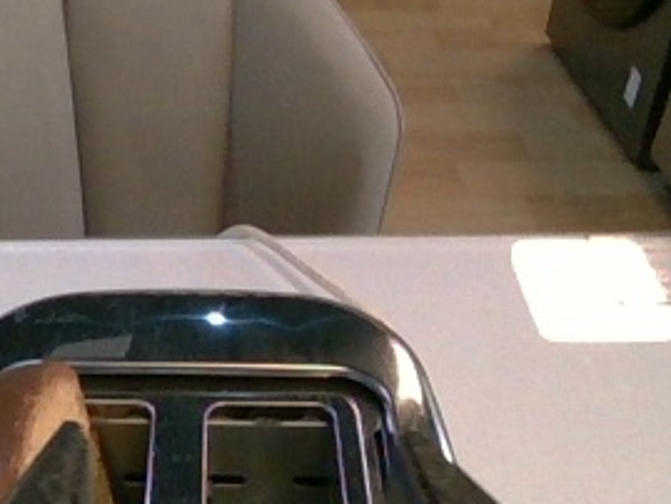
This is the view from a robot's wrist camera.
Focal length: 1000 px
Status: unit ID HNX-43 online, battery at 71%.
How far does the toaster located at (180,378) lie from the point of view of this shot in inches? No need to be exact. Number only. 11
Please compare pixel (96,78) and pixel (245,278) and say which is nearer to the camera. pixel (245,278)
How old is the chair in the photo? The photo doesn't show how old the chair is, so I can't tell.
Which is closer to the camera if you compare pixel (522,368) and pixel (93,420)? pixel (93,420)
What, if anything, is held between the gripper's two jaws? Nothing clearly held; the jaws are apart
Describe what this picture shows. A shiny toaster with a piece of bread at its left side sits on a white table, with a beige chair and a wood-look floor behind it.
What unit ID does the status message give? HNX-43
